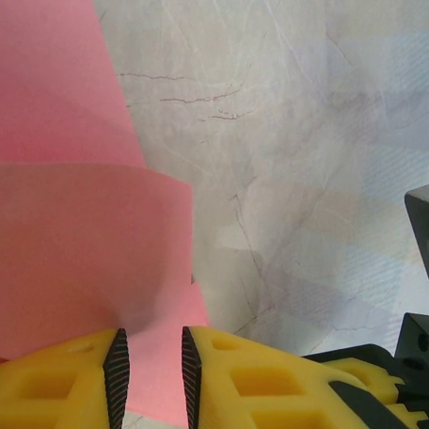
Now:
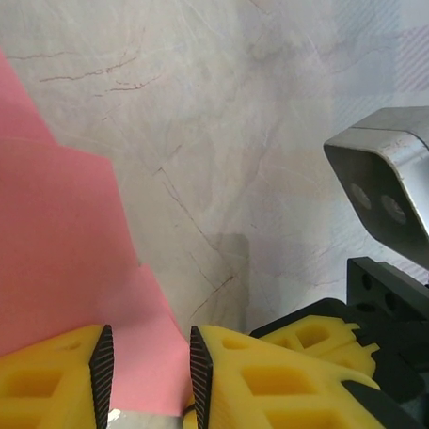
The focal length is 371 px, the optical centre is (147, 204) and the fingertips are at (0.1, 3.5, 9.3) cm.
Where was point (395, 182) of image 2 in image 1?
out of view
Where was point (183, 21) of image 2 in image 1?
[283, 62]
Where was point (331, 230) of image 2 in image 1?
[361, 278]
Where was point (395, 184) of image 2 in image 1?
out of view
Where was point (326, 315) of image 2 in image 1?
[370, 362]
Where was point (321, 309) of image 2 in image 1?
[364, 355]
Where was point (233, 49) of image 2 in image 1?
[317, 94]
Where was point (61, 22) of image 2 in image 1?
[188, 49]
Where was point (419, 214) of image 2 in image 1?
out of view
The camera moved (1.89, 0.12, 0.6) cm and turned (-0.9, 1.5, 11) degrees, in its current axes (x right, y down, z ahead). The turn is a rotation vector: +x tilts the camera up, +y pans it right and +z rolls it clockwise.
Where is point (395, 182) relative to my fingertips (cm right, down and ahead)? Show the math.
Match in image 1: out of view, so can't triangulate
Estimated depth ≈ 9.5 cm
Right of the camera = (x − centre x) × depth / focal length = (395 − 147) × 9.5 / 371 = 6.4 cm
Down from the camera = (y − centre y) × depth / focal length = (182 − 204) × 9.5 / 371 = -0.6 cm
From the fingertips = (right, down, depth) − fingertips = (6.4, -0.6, 9.5) − (0.1, 3.5, 9.3) = (6.3, -4.1, 0.2) cm
Between the fingers? no
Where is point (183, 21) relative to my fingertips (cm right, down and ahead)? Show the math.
Match in image 1: (283, 62)
Lens distortion: small
Corrected for the turn = (283, 62) rotated by (0.9, -1.5, -11) degrees = (243, 34)
Disparity in x = 243 − 183 = 60 px
Pixels from centre = 243 − 147 = 96 px
Depth = (focal length × move right − pixels from centre × move ahead) / disparity = (371 × 1.89 − 96 × 0.6) / 60 = (701.19 − 57.6) / 60 = 643.59 / 60 = 10.7 cm
Right of the camera = (x − centre x) × depth / focal length = (183 − 147) × 10.7 / 371 = 1.0 cm
Down from the camera = (y − centre y) × depth / focal length = (21 − 204) × 10.7 / 371 = -5.3 cm
From the fingertips = (right, down, depth) − fingertips = (1.0, -5.3, 10.7) − (0.1, 3.5, 9.3) = (0.9, -8.8, 1.4) cm
Between the fingers? no
